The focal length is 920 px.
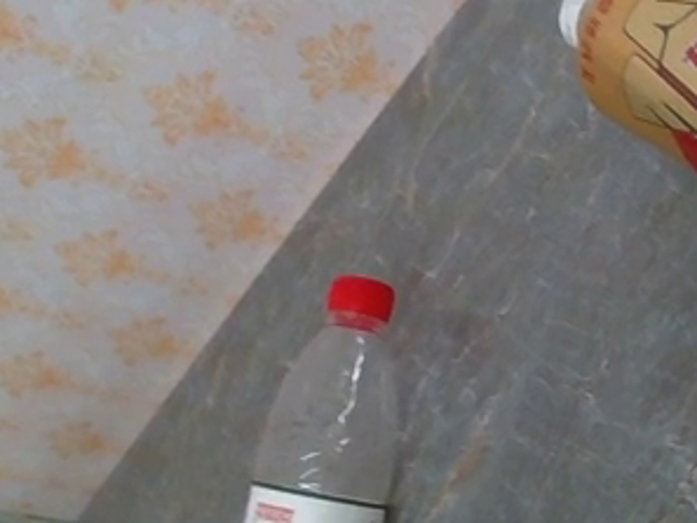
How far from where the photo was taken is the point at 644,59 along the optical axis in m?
0.265

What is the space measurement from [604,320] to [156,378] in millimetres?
477

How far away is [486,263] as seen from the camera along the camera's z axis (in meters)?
0.418

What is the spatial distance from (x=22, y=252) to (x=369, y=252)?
25.4 centimetres

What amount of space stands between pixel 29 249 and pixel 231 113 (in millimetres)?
175

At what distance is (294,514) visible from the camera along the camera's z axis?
1.292ft

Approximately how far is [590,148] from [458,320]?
0.101 m

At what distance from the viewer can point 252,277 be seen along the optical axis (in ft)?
2.203

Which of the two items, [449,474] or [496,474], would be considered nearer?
[496,474]

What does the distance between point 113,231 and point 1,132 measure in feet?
0.320

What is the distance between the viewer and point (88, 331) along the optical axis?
69.7 cm

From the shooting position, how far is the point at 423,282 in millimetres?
461

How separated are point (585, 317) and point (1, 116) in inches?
14.63

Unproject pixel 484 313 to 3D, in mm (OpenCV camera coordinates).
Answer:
(61, 23, 409)

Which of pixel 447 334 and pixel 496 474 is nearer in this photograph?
pixel 496 474

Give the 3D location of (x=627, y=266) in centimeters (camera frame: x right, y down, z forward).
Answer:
(10.5, 0.2, 33.6)

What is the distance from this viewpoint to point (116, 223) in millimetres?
623

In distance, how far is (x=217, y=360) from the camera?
0.672m

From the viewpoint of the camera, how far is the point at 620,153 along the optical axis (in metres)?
0.359

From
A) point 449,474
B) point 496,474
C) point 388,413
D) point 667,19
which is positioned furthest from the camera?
point 388,413

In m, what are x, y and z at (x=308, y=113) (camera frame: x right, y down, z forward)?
(-0.023, -0.091, 0.570)

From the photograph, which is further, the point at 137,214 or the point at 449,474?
the point at 137,214

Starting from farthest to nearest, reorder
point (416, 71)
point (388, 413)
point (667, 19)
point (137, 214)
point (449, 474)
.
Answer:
1. point (137, 214)
2. point (416, 71)
3. point (388, 413)
4. point (449, 474)
5. point (667, 19)
